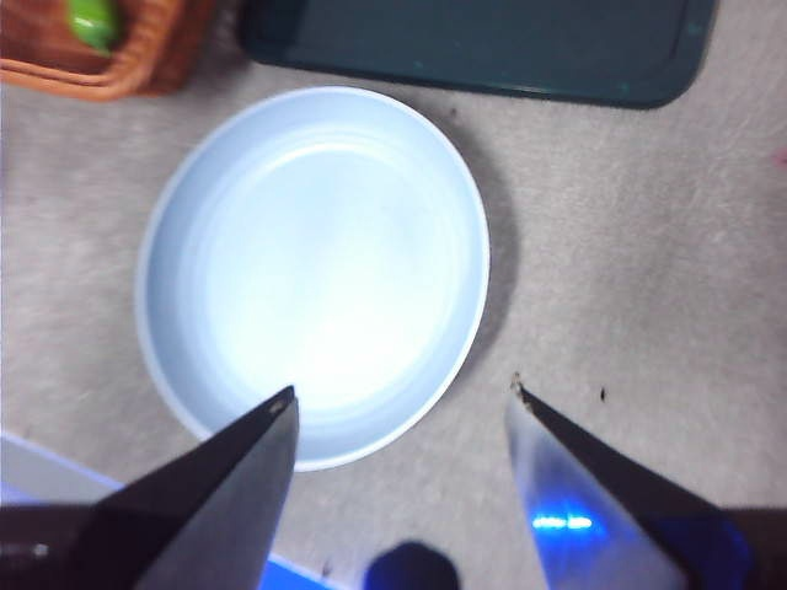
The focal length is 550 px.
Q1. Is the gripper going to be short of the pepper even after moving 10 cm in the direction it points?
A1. yes

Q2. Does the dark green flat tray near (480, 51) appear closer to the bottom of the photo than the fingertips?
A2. no

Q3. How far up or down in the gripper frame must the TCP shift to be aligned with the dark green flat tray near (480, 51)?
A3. 8.5 cm up

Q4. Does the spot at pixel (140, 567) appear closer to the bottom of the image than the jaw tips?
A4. yes

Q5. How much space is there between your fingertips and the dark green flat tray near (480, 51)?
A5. 24.1 cm

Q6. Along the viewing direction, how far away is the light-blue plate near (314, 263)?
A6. 31.3 cm

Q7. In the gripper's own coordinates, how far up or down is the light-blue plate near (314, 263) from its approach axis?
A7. 2.6 cm down

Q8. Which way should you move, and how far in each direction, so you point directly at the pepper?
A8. 19.5 cm to the left, 10.6 cm up

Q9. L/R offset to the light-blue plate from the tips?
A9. 5.1 cm to the left

